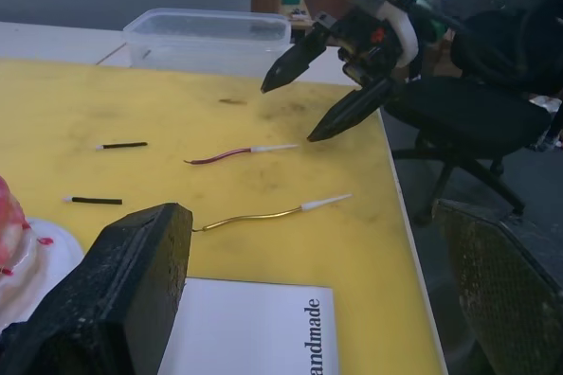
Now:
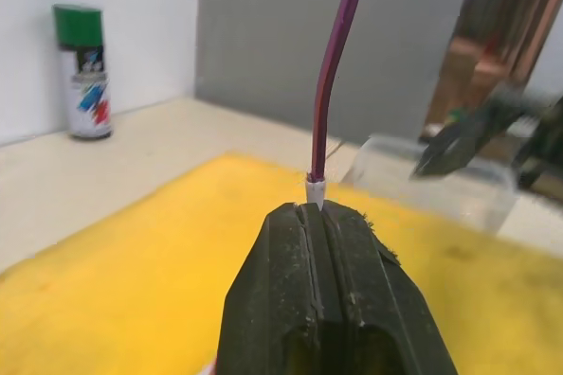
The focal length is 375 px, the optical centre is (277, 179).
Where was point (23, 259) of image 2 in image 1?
out of view
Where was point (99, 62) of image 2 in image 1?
out of view
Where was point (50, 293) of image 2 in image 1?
out of view
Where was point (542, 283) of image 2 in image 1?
[308, 107]
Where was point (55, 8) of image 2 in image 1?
out of view
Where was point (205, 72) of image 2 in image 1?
out of view
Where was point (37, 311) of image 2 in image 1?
out of view
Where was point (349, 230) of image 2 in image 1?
on the gripper
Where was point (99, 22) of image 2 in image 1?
out of view
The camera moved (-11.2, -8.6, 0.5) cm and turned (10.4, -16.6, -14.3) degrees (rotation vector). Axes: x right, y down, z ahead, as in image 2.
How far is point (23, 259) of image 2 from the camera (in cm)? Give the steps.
In image 1: out of view, so can't triangulate
Estimated depth ~ 32.7 cm
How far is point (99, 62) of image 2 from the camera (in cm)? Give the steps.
In image 1: out of view, so can't triangulate
Estimated depth ~ 53.8 cm
